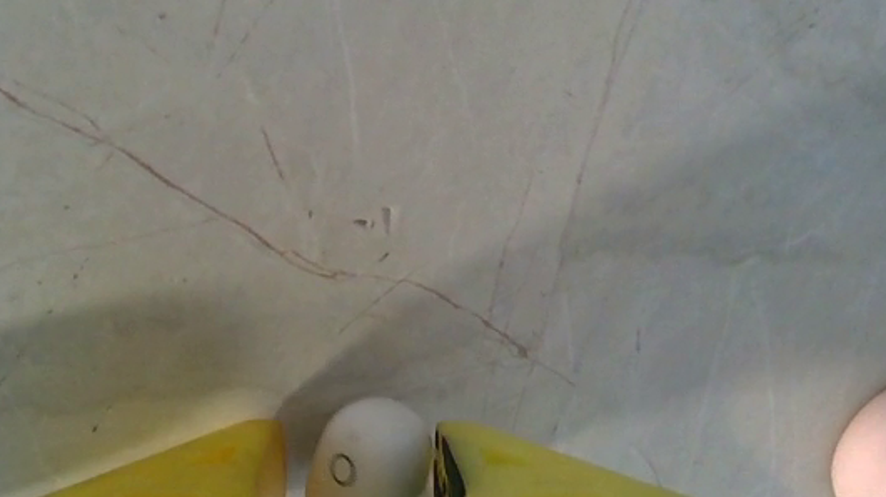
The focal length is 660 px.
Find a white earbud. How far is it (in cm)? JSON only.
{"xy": [366, 474], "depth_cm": 8.4}
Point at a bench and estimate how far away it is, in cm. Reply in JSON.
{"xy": [356, 57], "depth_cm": 7.8}
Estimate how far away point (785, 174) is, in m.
0.109
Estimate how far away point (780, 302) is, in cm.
12.1
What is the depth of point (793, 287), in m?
0.121
